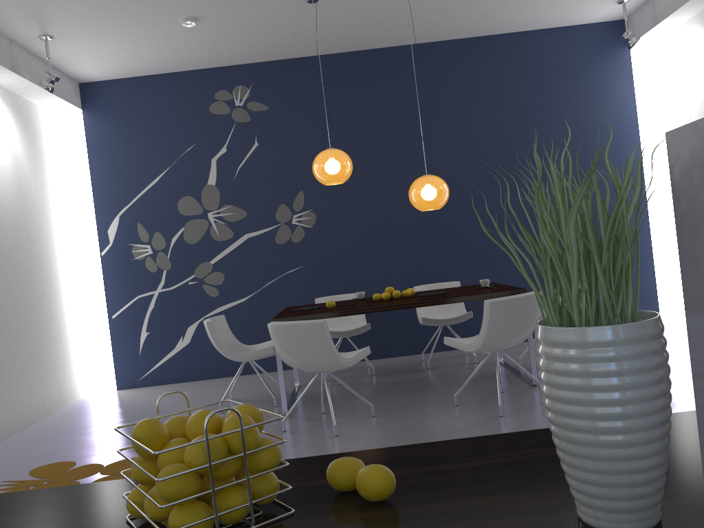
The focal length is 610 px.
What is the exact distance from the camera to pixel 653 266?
6940mm

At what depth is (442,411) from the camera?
14.6ft

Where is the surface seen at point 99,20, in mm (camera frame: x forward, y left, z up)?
(5317, 2203, 2119)

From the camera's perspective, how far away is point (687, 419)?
3.52 ft

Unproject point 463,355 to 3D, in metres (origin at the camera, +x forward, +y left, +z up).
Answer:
(6.58, -1.20, -0.98)

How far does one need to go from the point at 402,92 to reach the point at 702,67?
304 centimetres

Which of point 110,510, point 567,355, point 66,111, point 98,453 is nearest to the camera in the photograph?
point 567,355

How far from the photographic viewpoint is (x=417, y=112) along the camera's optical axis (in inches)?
272

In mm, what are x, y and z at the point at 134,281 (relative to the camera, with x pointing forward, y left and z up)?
(6907, 2465, -199)

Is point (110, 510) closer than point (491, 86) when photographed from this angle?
Yes

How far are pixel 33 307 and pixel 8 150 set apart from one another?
1520 mm

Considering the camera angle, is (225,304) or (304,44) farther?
(225,304)

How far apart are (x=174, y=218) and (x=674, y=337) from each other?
5.47m

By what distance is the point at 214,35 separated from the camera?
5.95 meters

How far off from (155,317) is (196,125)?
223 centimetres

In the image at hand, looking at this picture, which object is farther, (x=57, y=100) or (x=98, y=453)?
(x=57, y=100)

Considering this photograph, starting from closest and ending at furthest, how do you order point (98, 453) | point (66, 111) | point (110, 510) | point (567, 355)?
1. point (567, 355)
2. point (110, 510)
3. point (98, 453)
4. point (66, 111)

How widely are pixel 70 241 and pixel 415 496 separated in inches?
269

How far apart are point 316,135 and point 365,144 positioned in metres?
0.56

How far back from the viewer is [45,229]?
6.34 metres

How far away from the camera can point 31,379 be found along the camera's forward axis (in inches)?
225

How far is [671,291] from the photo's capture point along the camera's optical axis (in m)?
7.22

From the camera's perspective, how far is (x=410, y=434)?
3985 mm
